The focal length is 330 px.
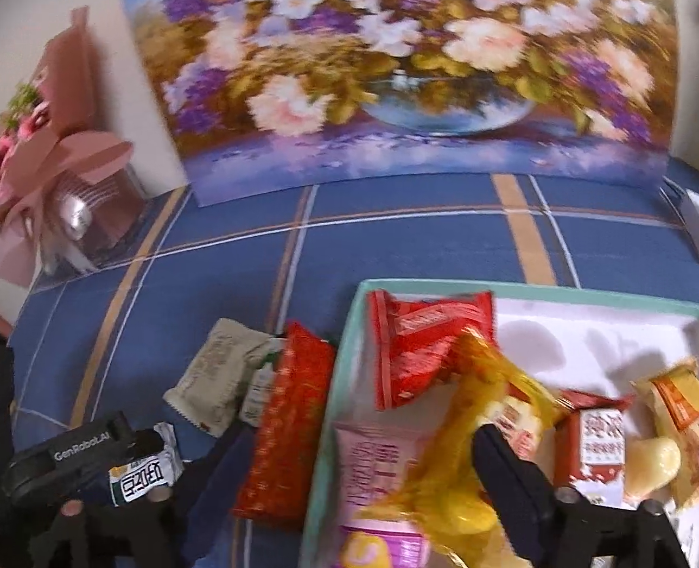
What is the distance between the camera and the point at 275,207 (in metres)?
0.36

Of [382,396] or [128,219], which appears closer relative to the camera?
[382,396]

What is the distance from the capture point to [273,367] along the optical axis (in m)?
0.21

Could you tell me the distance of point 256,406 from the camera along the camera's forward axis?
192 millimetres

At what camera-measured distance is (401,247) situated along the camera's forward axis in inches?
11.06

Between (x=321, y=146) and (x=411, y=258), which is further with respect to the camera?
(x=321, y=146)

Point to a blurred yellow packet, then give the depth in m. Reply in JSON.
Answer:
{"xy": [462, 441], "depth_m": 0.119}

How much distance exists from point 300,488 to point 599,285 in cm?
26.6

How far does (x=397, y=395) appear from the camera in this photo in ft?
0.56

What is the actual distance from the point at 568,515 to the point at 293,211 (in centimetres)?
34.0

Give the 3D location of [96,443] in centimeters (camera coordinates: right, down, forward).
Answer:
(-13.4, 7.6, 12.1)

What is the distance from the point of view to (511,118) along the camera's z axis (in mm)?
280

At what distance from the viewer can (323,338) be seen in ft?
0.79

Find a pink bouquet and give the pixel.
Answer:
(50, 170)

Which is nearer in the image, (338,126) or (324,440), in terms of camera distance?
(324,440)

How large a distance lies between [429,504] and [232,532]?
140mm

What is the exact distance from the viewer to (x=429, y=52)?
253mm

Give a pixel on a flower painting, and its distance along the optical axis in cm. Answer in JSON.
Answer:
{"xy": [397, 61], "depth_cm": 26.4}

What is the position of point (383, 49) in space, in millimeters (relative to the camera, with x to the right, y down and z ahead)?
(29, -224, 257)

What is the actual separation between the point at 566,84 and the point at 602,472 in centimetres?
33.6
